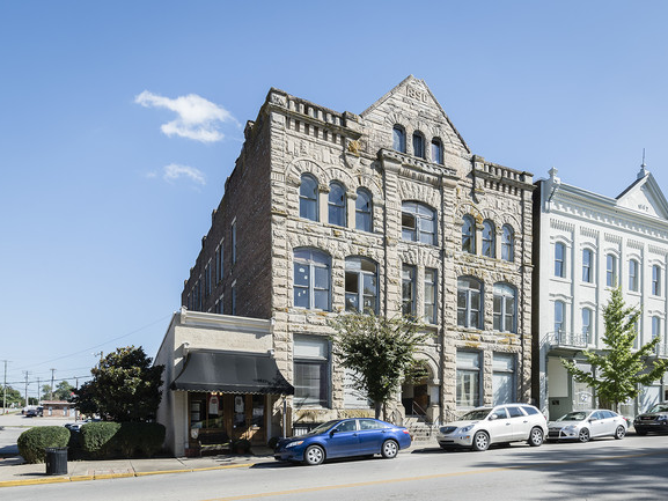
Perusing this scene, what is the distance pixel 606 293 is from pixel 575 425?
1287 centimetres

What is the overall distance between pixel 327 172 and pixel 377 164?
2.66 m

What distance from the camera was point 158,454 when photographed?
22.2m

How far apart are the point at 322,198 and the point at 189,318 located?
7.08m

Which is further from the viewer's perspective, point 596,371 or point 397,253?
point 596,371

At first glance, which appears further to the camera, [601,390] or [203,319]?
[601,390]

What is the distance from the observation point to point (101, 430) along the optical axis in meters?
20.7

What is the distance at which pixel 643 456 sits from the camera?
17521mm

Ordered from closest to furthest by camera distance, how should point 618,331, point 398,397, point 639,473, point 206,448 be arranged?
point 639,473, point 206,448, point 398,397, point 618,331

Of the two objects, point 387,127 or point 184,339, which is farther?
point 387,127

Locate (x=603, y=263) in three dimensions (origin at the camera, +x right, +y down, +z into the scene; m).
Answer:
(14.53, 0.68, 34.54)

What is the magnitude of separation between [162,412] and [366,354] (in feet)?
31.5

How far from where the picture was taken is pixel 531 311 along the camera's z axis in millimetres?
31850

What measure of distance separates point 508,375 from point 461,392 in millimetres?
3231

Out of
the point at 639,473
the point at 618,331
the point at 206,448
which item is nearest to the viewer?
the point at 639,473

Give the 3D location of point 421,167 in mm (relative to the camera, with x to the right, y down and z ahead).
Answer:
(3846, -3645, 28238)

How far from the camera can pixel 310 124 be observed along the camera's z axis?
25.8m

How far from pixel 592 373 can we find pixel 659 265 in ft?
30.5

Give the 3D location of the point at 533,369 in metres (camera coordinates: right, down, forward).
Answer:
(9.67, 5.79, 31.23)

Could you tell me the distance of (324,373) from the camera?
24.8m

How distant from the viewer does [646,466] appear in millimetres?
15134

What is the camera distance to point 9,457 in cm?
2214

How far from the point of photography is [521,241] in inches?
1233
